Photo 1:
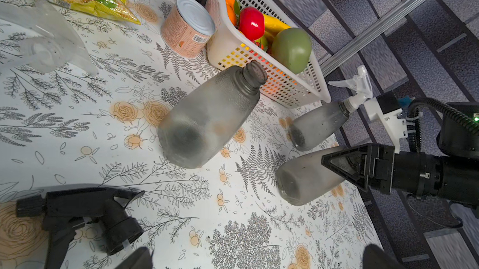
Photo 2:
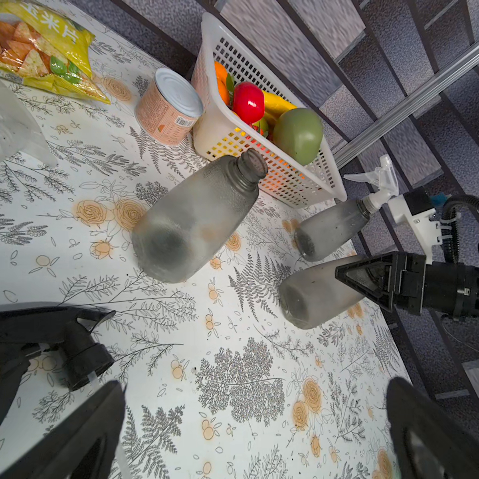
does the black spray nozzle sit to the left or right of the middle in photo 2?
left
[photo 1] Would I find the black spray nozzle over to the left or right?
left
